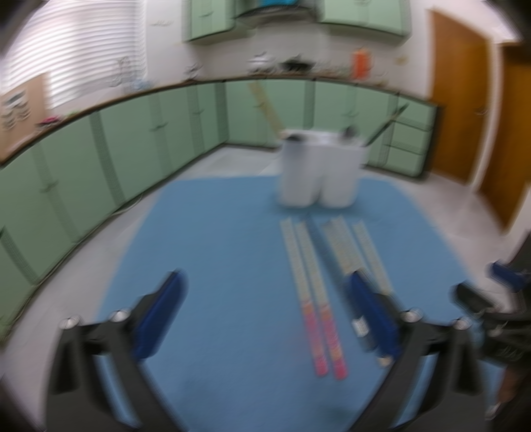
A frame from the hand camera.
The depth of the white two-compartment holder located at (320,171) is 13.1 inches.
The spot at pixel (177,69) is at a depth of 69.5 inches.
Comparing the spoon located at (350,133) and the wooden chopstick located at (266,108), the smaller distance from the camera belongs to the wooden chopstick.
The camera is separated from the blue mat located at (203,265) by 10.5 inches.
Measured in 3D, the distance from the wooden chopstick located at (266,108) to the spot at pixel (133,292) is 12.7 inches.
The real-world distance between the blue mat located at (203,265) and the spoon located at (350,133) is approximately 13.0 inches.
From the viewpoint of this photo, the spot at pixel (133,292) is 8.8 inches away.
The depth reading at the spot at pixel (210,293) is 9.1 inches.
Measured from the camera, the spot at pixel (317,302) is 8.6 inches away.
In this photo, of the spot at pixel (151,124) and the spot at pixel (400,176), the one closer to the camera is the spot at pixel (151,124).
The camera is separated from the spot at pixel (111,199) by 44.2 inches.
